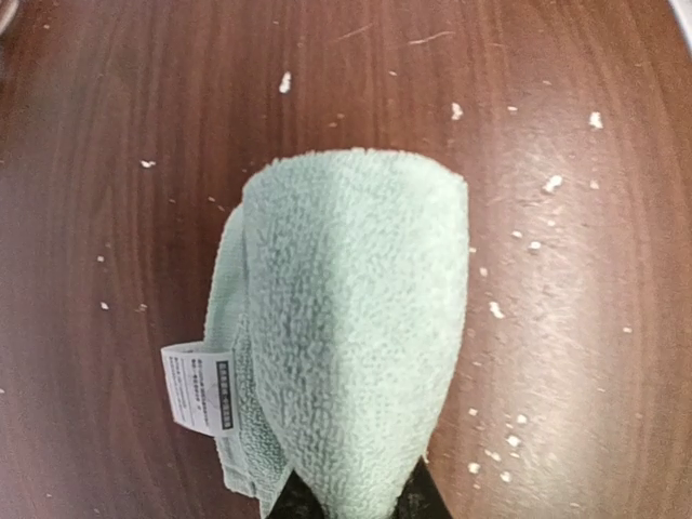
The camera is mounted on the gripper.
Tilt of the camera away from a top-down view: 11°
